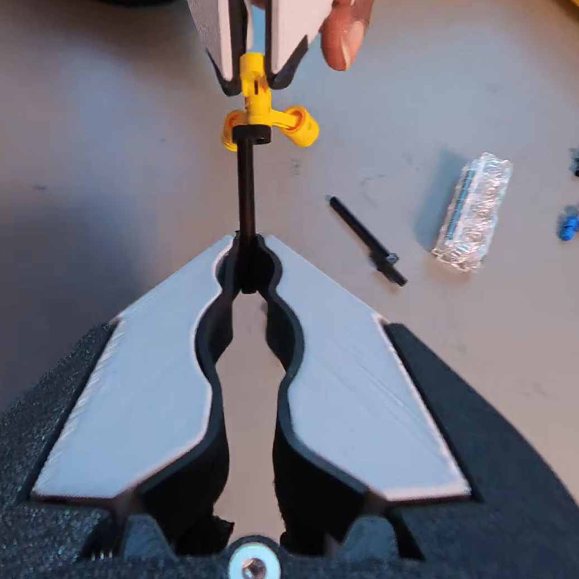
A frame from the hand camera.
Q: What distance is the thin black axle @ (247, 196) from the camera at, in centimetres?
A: The depth is 13 cm.
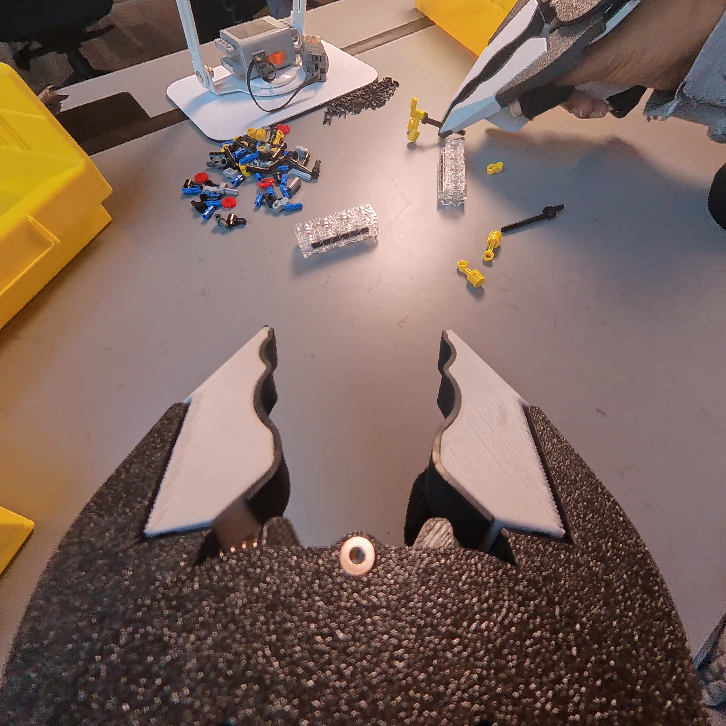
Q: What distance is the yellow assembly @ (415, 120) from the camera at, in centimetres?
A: The depth is 30 cm.
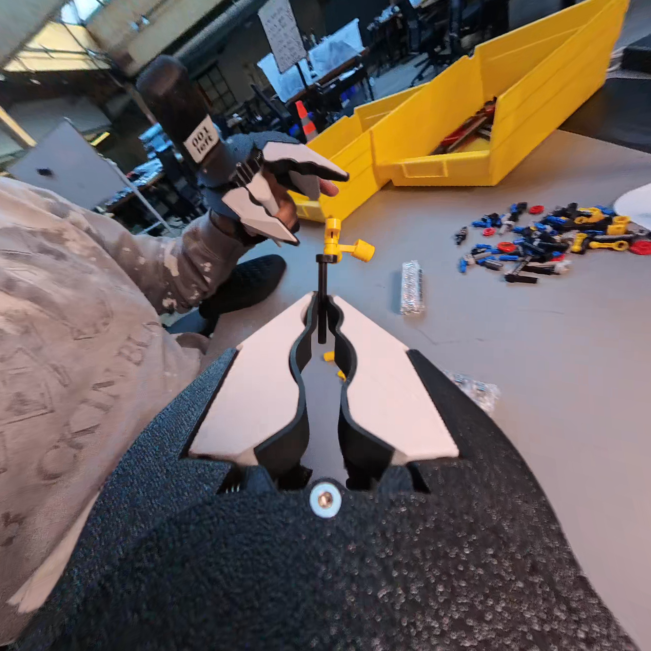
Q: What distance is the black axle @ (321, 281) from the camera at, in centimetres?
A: The depth is 14 cm.
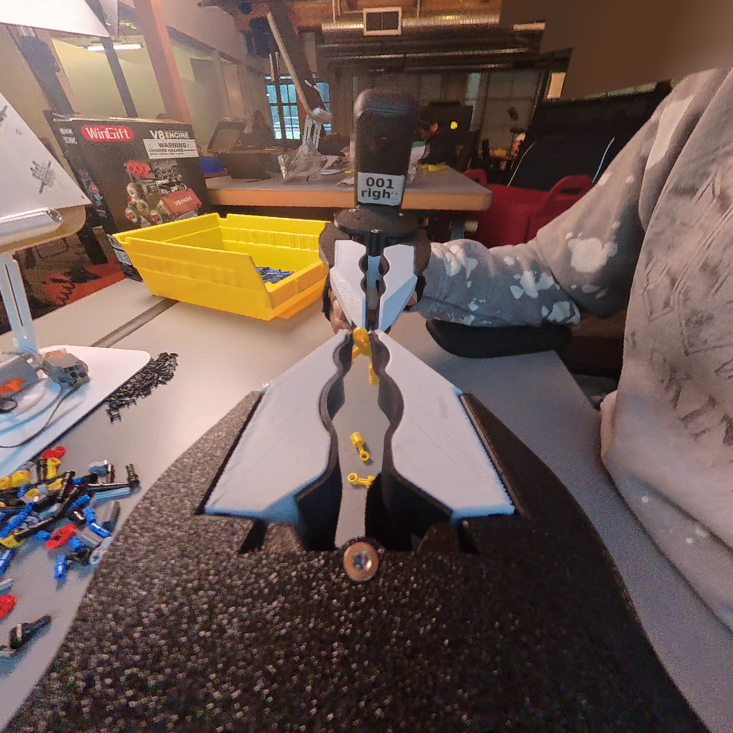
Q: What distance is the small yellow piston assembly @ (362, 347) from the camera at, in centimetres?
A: The depth is 16 cm.
